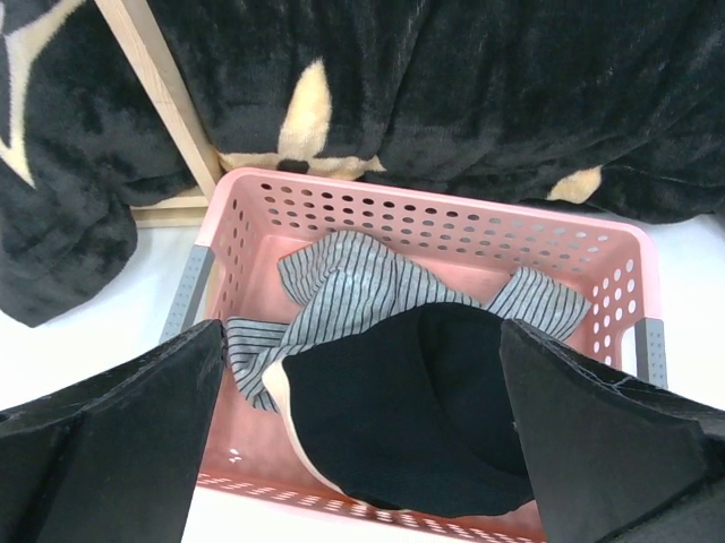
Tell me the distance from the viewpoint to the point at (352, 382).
28.6 cm

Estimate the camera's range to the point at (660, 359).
28.4 cm

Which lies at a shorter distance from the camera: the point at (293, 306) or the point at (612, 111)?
The point at (612, 111)

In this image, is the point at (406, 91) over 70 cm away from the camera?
No

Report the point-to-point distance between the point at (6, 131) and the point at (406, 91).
23.0 cm

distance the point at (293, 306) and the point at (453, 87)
19.7 cm

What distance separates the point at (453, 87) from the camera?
29.4 cm

